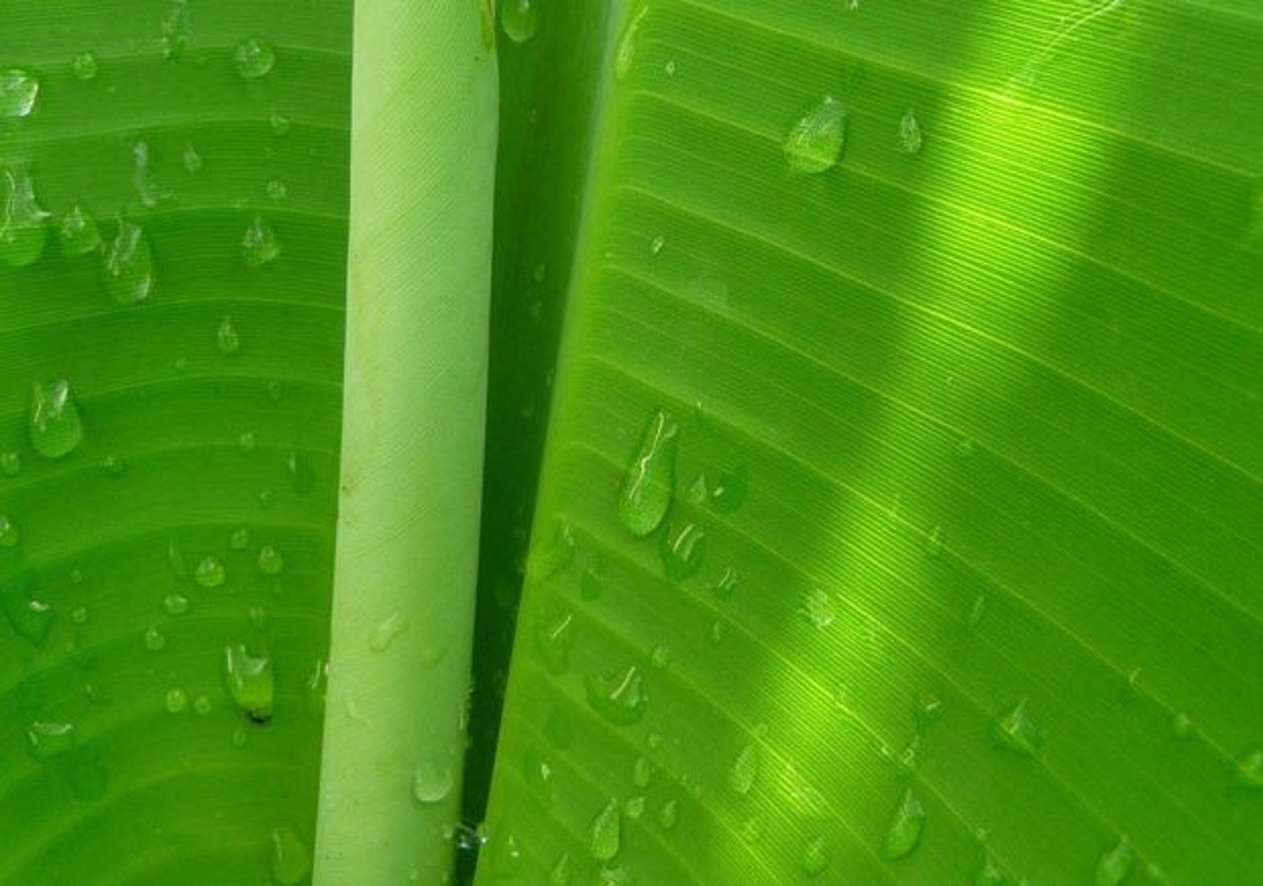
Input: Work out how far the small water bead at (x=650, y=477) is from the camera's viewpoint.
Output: Around 9 in.
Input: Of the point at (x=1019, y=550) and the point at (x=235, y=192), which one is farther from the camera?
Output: Probably the point at (x=235, y=192).
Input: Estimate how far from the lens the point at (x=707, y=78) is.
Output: Roughly 9 in.
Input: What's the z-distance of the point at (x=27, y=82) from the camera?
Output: 10 in, roughly.
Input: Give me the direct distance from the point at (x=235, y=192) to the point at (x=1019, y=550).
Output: About 4 in apart.
